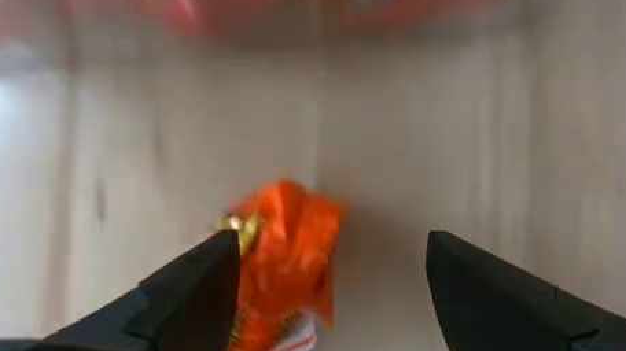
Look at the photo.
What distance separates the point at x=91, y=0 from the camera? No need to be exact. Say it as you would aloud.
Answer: one hundred fifty-six millimetres
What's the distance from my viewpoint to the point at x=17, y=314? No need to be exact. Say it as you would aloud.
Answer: one hundred fifty-nine millimetres
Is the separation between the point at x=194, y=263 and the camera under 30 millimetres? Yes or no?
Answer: no
